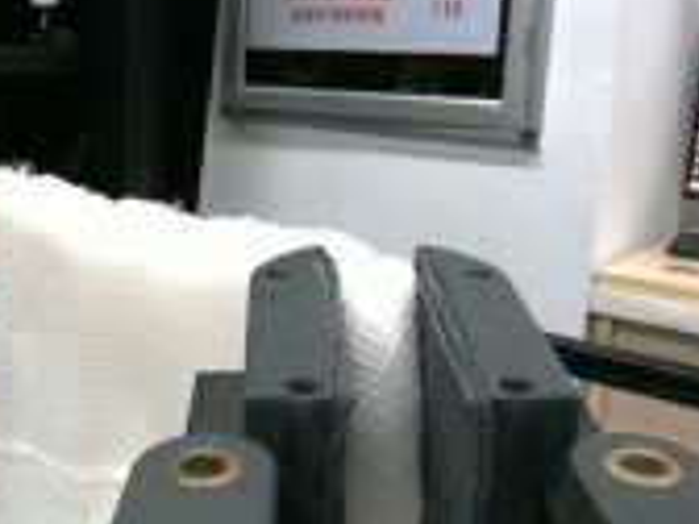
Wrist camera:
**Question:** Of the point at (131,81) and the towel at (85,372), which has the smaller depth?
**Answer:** The towel at (85,372) is nearer.

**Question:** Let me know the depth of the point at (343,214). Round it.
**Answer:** Its depth is about 163 centimeters.

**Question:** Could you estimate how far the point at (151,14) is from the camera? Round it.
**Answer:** It's 143 centimeters away.

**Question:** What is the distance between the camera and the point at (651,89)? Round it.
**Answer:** About 148 centimeters from the camera.

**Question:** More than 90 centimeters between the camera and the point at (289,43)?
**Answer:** yes

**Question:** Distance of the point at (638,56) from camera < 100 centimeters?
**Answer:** no

